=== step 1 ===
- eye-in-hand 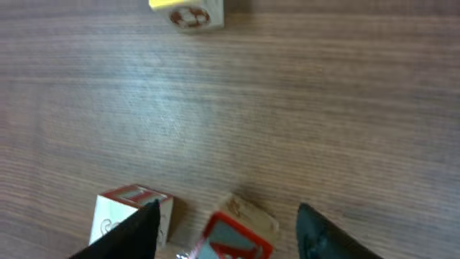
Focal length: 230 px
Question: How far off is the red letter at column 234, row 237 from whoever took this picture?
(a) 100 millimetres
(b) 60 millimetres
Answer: a

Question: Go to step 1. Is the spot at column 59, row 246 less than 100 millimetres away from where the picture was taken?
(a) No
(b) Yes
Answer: a

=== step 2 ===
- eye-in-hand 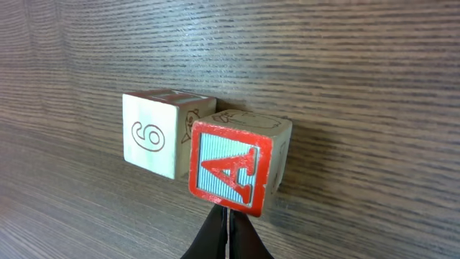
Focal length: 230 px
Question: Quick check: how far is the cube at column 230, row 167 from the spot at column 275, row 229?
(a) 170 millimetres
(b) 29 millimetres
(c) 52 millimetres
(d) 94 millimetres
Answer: c

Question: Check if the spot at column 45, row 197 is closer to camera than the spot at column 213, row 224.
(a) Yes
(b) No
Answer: b

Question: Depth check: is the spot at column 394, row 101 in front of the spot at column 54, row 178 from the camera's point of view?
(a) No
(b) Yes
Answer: b

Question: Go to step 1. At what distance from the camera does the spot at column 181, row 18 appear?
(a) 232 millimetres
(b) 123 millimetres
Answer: b

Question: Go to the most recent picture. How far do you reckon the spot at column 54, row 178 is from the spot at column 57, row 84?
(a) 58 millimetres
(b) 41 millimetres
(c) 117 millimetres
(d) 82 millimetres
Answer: d

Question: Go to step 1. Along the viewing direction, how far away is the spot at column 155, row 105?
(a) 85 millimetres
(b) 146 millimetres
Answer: b

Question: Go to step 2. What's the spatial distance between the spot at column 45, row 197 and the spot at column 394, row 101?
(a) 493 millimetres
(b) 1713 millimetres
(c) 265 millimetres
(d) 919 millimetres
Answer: c

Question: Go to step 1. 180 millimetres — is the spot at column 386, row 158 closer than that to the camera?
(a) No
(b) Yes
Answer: b

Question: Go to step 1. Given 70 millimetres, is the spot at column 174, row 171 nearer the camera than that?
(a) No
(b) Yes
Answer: a

